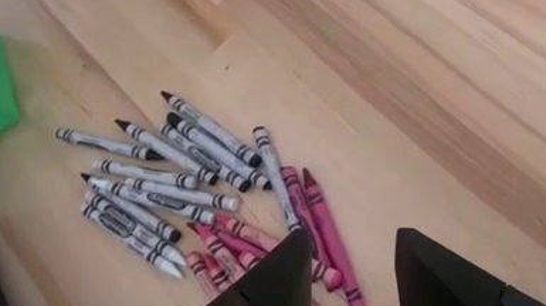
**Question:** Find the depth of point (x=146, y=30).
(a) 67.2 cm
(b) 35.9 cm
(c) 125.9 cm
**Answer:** (b) 35.9 cm

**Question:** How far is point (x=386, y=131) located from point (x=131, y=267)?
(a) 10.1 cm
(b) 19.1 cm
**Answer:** (b) 19.1 cm

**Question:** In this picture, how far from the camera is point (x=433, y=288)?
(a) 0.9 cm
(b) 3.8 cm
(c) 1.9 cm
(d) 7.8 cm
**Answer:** (d) 7.8 cm

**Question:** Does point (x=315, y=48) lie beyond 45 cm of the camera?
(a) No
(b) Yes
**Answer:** (a) No

